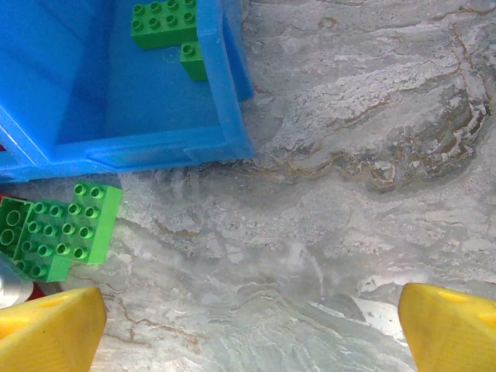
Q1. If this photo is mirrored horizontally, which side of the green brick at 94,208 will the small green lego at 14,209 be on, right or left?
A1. right

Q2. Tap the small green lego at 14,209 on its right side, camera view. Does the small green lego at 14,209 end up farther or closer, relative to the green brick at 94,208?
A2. farther

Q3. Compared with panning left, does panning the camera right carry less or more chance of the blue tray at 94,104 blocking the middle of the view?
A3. less

